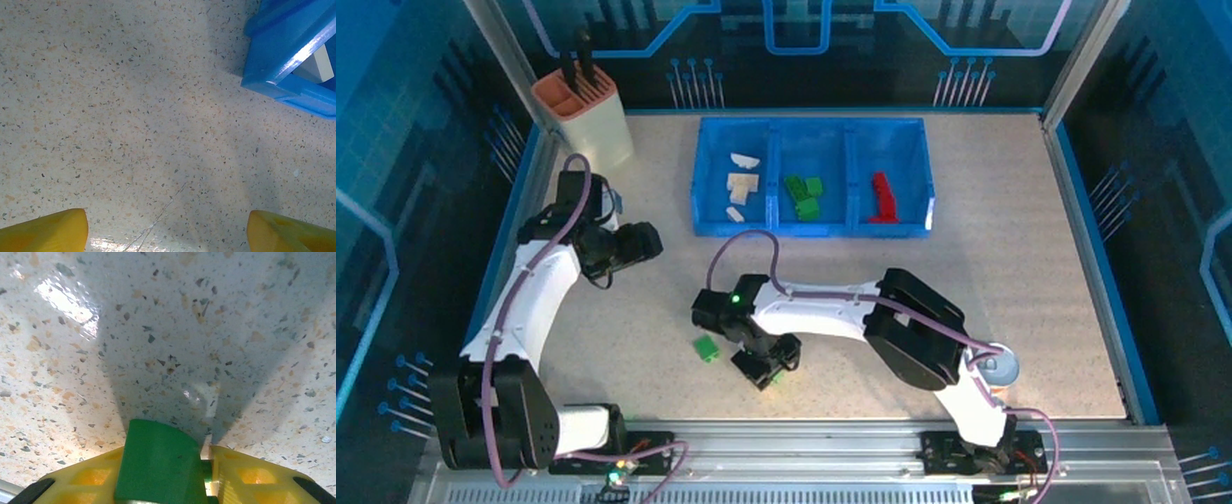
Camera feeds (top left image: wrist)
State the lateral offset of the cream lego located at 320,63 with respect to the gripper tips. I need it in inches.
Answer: 5.9 right
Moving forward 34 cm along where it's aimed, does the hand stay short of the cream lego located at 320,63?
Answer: Nope.
